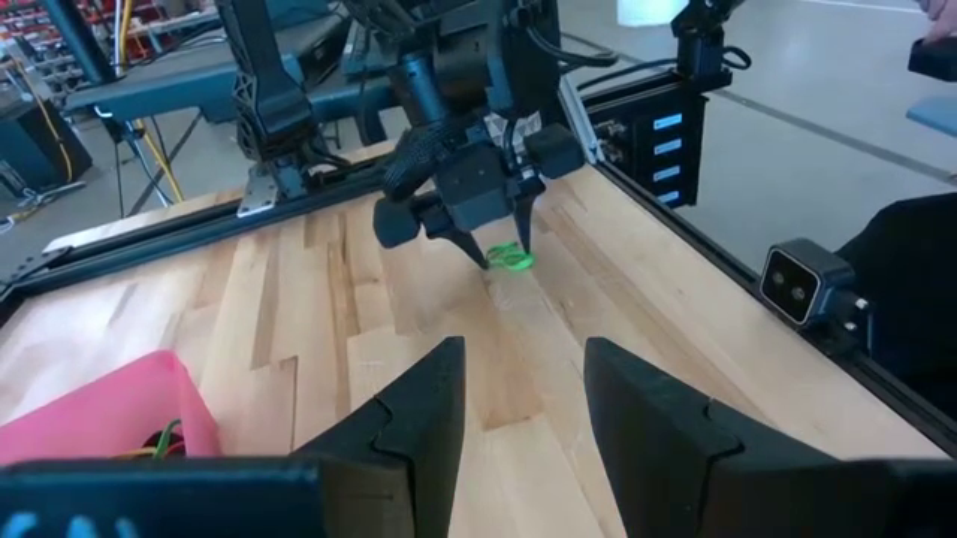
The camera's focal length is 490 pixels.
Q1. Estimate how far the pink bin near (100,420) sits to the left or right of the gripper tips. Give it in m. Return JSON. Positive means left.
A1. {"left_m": 0.293}

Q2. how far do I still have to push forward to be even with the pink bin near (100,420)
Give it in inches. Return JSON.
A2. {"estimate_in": 7.8}

